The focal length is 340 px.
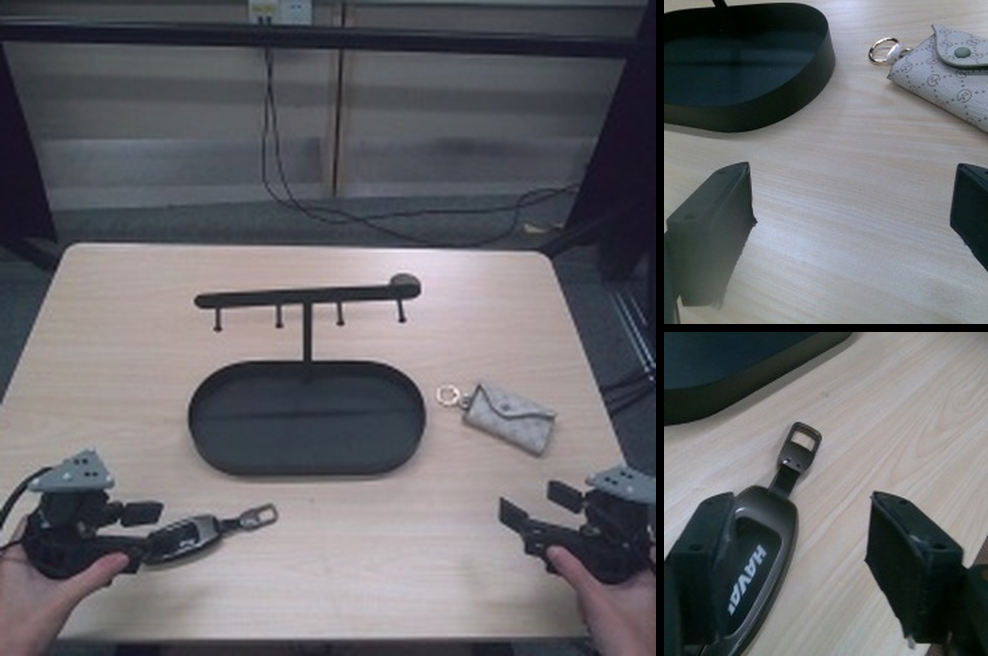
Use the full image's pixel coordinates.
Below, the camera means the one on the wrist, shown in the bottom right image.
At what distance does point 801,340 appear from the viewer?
0.228 m

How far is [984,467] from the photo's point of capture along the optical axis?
0.942 ft

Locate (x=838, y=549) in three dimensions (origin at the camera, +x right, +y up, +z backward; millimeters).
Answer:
(6, -32, -194)

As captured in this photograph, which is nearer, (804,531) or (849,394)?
(804,531)

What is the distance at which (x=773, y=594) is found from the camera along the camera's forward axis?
0.152 m

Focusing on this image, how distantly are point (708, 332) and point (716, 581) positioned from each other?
0.724 feet

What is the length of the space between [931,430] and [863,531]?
4.82 inches

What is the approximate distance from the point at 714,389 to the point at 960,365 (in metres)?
0.269

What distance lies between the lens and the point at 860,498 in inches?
8.61

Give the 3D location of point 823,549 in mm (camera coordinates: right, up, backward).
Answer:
(-2, -31, -189)

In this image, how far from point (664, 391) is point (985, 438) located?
26.1 cm

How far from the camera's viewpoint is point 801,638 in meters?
0.160

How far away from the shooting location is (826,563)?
0.610 ft

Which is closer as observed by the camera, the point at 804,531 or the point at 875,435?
the point at 804,531

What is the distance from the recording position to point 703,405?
0.615ft

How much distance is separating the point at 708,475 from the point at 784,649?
0.098 meters

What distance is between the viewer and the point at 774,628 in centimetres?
15.7

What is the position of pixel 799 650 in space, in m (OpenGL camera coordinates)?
(-0.013, -0.074, -0.157)

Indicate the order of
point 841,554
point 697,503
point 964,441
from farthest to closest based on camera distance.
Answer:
point 964,441, point 841,554, point 697,503

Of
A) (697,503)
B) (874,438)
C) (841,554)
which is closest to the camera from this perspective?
(697,503)

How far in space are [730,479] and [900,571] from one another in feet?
0.413

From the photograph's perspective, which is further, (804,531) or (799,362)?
(799,362)

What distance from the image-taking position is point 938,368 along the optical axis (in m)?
0.338
